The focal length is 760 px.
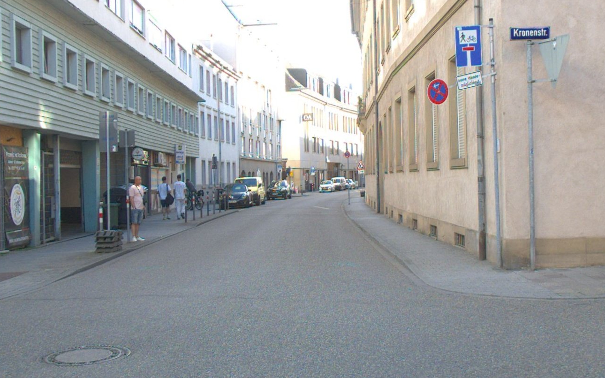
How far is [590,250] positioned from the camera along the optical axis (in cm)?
1198

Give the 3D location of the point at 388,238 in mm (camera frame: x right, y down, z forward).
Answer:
(2127, 1179, 18785)

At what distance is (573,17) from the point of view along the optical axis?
1217 cm

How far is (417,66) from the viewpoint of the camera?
2072 centimetres

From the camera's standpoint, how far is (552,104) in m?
12.2

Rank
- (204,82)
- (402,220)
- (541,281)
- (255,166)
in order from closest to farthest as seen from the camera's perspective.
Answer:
1. (541,281)
2. (402,220)
3. (204,82)
4. (255,166)

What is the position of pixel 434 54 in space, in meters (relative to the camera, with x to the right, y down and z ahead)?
(3.17, -3.07, 17.97)

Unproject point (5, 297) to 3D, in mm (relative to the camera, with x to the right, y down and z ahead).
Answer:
(-4252, 1475, 10981)

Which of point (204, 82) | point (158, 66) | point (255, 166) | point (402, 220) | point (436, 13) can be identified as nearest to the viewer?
point (436, 13)

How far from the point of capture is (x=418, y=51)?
20430 millimetres

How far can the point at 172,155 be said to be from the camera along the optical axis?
40188 mm

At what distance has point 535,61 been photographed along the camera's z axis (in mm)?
12155

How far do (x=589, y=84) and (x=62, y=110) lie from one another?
589 inches

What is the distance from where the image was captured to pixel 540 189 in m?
12.2

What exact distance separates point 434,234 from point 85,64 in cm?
1231

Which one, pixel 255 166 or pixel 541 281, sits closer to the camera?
pixel 541 281

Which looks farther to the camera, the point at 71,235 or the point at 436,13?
the point at 71,235

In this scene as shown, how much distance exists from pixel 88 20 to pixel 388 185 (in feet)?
41.7

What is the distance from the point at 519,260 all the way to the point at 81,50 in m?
16.4

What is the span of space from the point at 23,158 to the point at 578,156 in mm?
13935

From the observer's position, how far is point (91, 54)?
24.9m

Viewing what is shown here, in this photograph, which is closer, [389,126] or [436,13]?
[436,13]

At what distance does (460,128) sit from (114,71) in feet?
51.0
